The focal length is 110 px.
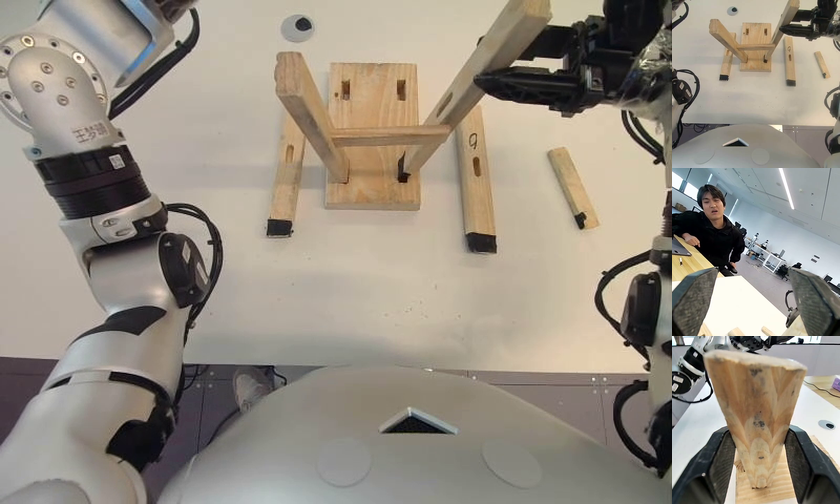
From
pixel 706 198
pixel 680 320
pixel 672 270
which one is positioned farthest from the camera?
pixel 706 198

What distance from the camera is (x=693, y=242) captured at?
810mm

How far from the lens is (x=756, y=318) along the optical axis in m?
0.478

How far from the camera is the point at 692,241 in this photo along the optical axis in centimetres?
80.6

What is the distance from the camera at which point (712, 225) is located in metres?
0.897

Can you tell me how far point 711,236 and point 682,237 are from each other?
231 mm

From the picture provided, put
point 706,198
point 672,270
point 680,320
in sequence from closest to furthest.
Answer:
1. point 680,320
2. point 672,270
3. point 706,198

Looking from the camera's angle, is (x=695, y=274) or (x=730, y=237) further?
(x=730, y=237)

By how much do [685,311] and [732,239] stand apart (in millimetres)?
954

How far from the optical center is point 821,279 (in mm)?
66

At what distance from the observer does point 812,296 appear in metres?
0.061

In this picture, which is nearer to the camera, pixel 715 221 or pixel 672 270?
pixel 672 270

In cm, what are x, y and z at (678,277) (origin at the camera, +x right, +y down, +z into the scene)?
(-35.0, 11.5, 45.3)

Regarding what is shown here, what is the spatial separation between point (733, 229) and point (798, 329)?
91.8 centimetres

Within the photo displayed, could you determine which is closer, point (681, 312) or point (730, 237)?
point (681, 312)

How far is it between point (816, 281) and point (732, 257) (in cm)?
107.4

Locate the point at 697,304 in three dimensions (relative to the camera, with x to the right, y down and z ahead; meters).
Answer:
(-0.035, 0.032, 0.061)

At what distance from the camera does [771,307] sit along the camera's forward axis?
0.646m

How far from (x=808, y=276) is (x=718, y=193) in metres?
0.941

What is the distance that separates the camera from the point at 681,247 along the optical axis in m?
0.700

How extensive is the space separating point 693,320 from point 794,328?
197 millimetres

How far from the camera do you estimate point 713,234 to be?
902mm

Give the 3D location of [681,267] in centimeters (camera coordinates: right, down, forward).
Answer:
(-38.5, 8.0, 52.6)
